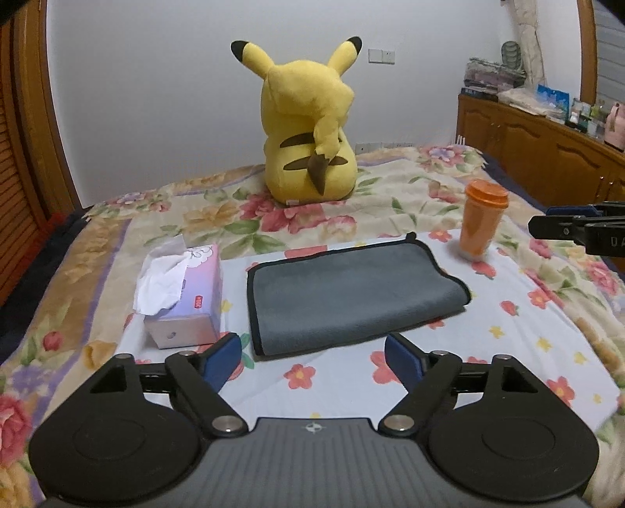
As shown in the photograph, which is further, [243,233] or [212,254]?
[243,233]

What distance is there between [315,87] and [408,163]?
47.9 centimetres

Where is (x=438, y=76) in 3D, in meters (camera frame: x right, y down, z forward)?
(0.785, -1.235, 1.424)

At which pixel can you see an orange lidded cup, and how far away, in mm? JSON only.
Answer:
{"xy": [482, 218], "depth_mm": 415}

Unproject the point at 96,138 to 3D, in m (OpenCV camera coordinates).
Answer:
(-1.263, -0.756, 1.189)

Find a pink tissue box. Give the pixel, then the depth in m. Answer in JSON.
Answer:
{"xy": [183, 296], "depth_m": 0.332}

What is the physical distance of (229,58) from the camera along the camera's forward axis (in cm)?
116.8

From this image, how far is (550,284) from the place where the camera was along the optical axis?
42.9 cm

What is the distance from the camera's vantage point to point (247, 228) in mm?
609

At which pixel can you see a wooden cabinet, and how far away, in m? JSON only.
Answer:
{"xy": [547, 144], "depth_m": 0.978}

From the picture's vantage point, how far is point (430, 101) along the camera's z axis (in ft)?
5.04

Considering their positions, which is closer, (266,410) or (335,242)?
(266,410)

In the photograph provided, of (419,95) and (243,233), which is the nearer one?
(243,233)

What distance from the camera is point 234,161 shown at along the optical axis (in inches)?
60.16

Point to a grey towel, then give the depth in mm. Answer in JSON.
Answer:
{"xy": [351, 291], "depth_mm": 404}

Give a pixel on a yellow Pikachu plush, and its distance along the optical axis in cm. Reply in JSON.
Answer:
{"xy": [308, 136], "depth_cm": 61.3}

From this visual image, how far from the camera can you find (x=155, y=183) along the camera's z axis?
147.6 centimetres

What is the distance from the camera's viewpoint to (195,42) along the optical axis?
1058mm

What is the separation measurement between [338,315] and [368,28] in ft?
5.49

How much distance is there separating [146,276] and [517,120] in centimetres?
172.6

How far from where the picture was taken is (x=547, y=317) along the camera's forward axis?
1.138 feet

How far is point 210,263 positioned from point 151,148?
1.40 meters
